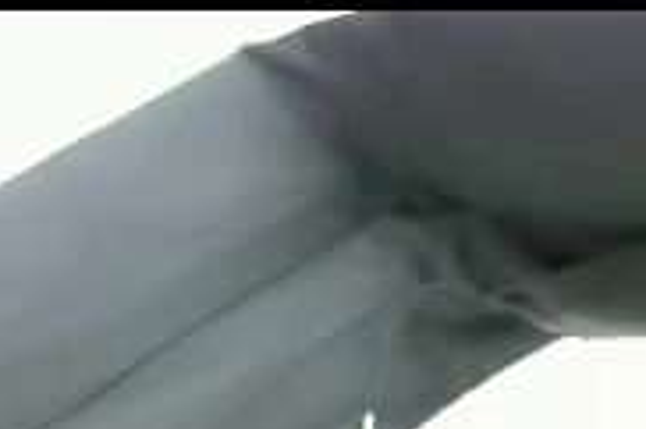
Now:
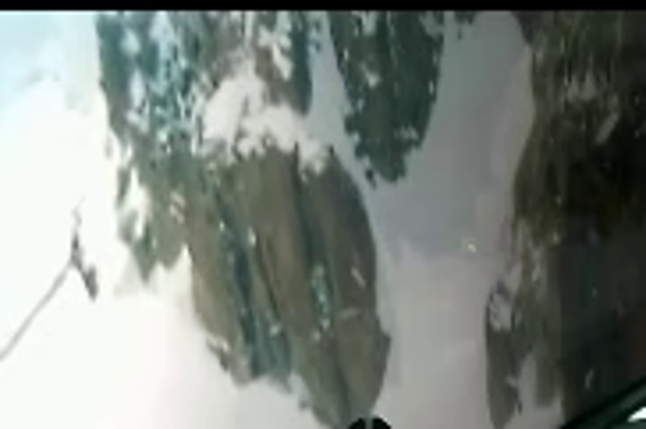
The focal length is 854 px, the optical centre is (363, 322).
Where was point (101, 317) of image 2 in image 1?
out of view
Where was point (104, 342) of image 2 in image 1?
out of view
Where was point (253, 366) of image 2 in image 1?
out of view
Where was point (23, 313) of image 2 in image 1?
out of view
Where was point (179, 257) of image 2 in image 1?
out of view
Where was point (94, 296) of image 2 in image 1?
out of view
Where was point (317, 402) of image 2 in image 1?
out of view
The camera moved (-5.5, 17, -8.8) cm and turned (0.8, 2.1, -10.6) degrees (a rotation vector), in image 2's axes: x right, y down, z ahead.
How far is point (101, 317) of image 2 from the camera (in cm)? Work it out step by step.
Same point in image 1: out of view, so can't triangulate
Estimated depth ≈ 39.1 cm
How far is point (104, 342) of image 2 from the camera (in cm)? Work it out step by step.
Same point in image 1: out of view, so can't triangulate
Estimated depth ≈ 39.4 cm
